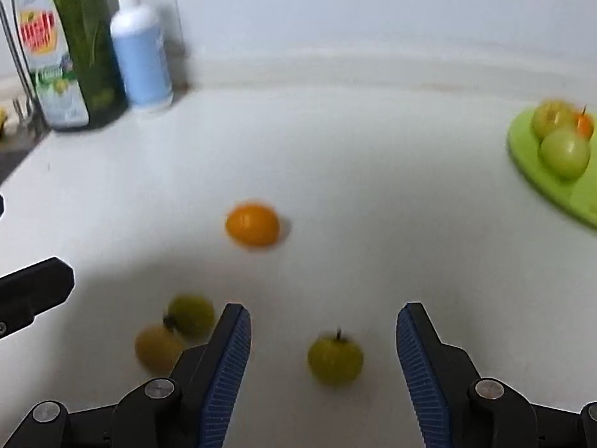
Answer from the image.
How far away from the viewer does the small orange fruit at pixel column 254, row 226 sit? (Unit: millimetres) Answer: ~269 mm
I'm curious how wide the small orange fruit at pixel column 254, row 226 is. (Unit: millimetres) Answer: ~38 mm
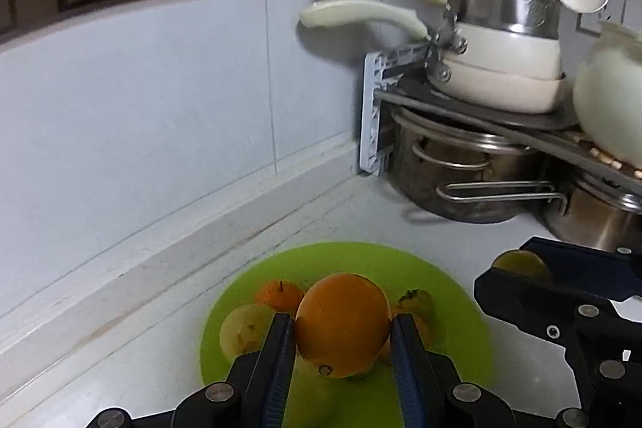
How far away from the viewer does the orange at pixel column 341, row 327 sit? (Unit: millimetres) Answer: ~111 mm
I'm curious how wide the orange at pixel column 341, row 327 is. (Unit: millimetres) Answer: ~30 mm
